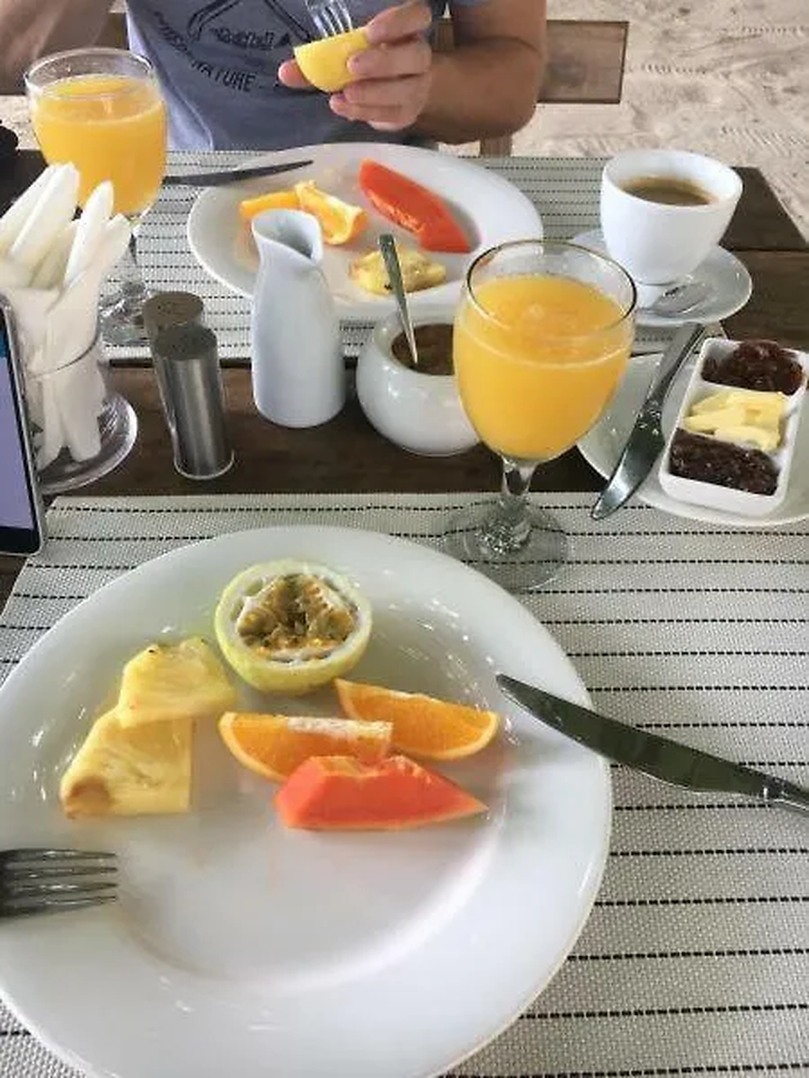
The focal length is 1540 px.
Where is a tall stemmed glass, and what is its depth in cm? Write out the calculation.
Location: (533, 387)
Opposite edges: (504, 584), (558, 243)
Size in the image = √((558 - 504)² + (584 - 243)²) = 345 px
Physical size ≈ 16.6 cm
Depth = focal length · physical size / size in the image = 1540 · 16.6 / 345 = 74.1 cm
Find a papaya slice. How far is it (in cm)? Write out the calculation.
Location: (369, 796)
Opposite edges: (275, 795), (486, 807)
Size in the image = √((486 - 275)² + (807 - 795)²) = 211 px
Physical size ≈ 8.8 cm
Depth = focal length · physical size / size in the image = 1540 · 8.8 / 211 = 64.2 cm
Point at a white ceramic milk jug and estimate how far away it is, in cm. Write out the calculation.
Location: (293, 324)
Opposite edges: (284, 211), (302, 426)
Size in the image = √((302 - 284)² + (426 - 211)²) = 216 px
Physical size ≈ 11.4 cm
Depth = focal length · physical size / size in the image = 1540 · 11.4 / 216 = 81.3 cm
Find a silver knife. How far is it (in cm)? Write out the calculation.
Location: (646, 426)
Opposite edges: (601, 520), (693, 322)
Size in the image = √((693 - 601)² + (520 - 322)²) = 218 px
Physical size ≈ 11.4 cm
Depth = focal length · physical size / size in the image = 1540 · 11.4 / 218 = 80.5 cm
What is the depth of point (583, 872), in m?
0.629
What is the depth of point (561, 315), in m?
0.745
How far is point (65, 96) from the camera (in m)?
0.878
